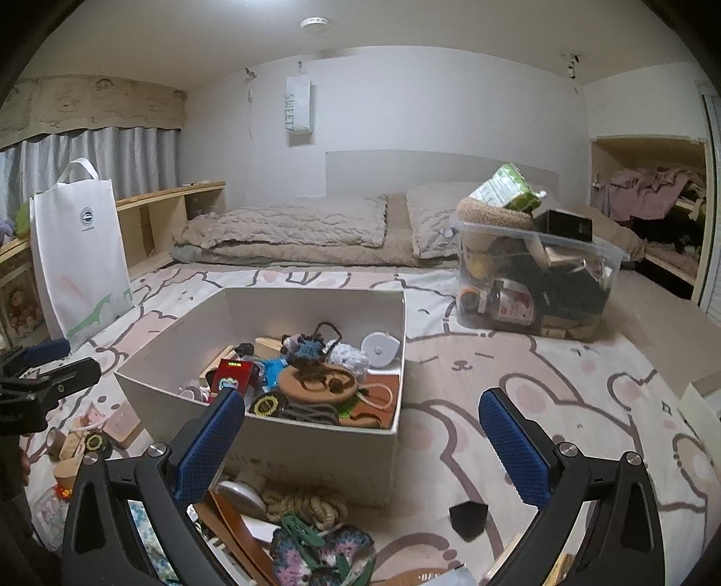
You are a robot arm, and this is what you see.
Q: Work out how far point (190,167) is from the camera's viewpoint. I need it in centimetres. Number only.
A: 118
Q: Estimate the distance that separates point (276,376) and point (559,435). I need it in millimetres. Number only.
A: 367
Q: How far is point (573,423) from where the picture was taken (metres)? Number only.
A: 0.26
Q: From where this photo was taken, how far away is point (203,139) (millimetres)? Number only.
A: 1108
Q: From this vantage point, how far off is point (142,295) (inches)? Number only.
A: 25
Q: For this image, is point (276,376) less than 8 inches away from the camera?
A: No.
